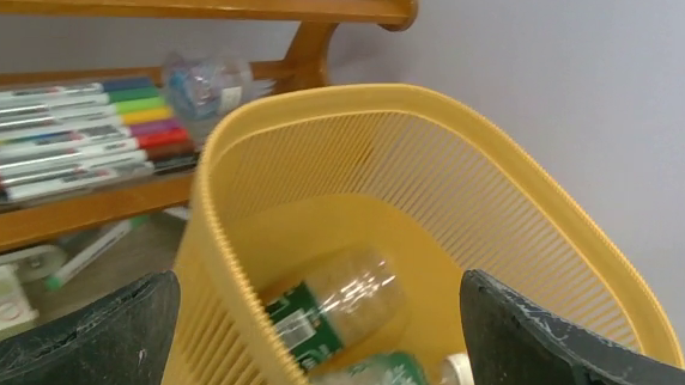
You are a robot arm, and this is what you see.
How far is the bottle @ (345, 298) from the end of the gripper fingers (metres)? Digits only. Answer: 0.267
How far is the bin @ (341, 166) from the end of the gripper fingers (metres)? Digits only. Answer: 0.221
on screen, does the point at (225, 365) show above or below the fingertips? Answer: below
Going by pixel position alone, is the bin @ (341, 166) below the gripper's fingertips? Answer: no
